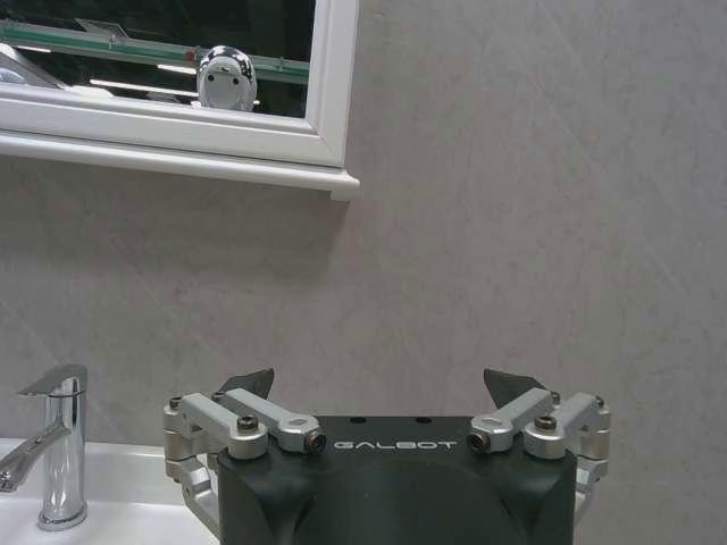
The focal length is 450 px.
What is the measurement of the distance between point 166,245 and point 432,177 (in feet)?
1.16

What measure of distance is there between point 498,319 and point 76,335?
1.813 feet

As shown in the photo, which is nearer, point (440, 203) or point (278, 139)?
point (278, 139)

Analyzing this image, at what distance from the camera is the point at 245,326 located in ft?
1.92

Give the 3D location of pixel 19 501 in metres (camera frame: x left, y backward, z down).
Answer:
(0.412, -0.539, 0.277)

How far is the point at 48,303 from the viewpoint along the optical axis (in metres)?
0.56

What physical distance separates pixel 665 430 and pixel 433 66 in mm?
599

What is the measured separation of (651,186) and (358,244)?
0.40 metres

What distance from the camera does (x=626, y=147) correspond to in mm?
588

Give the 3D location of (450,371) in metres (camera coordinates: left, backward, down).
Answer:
(-0.127, -0.603, 0.132)

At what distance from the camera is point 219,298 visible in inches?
22.78

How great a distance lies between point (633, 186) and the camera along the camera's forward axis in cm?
59.2

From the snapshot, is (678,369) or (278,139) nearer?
(278,139)

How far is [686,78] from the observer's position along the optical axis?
58.9 centimetres

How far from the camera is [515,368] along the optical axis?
1.992ft

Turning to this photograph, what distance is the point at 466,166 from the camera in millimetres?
578

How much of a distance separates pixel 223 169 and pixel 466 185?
0.30 m

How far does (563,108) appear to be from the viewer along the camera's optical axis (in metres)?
0.58

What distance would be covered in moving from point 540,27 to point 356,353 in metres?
0.49

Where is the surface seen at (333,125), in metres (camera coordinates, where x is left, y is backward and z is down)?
(0.025, -0.467, -0.158)
